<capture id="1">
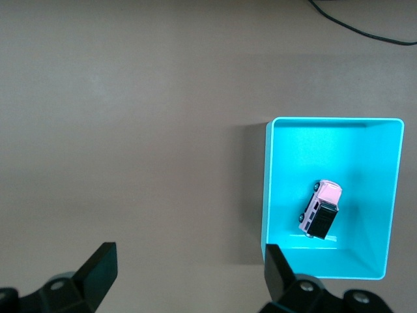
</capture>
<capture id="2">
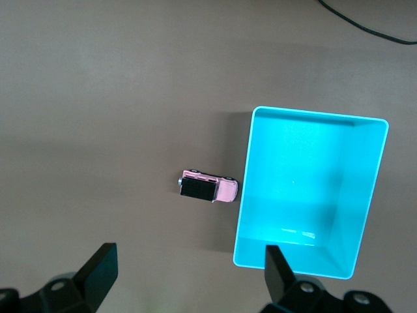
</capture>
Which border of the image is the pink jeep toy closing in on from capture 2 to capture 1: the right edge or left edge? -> Right edge
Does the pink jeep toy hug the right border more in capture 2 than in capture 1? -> No
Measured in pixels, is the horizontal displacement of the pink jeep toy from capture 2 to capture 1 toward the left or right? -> Right
